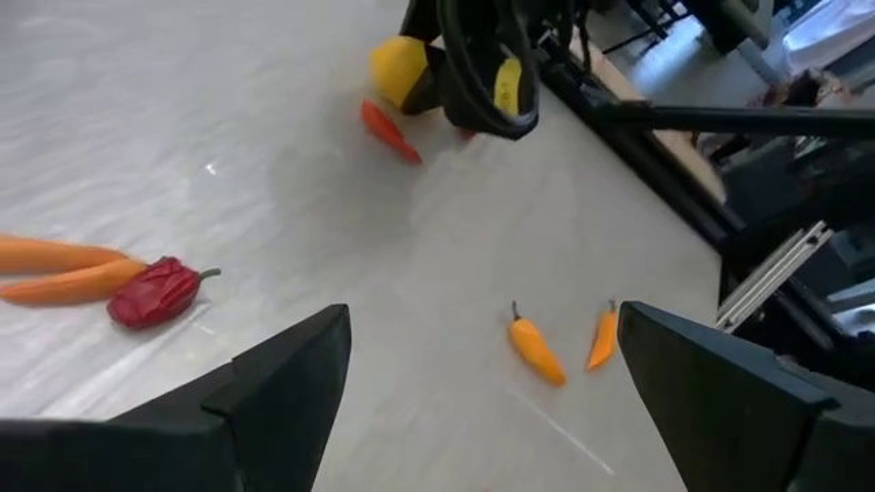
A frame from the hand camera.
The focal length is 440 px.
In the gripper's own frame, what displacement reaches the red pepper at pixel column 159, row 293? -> 13.6 centimeters left / 2.9 centimeters down / 8.0 centimeters forward
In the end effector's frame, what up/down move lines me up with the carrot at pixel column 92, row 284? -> 2.6 centimeters down
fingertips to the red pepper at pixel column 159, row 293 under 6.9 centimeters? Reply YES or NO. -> NO
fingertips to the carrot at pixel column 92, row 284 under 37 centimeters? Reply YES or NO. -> YES
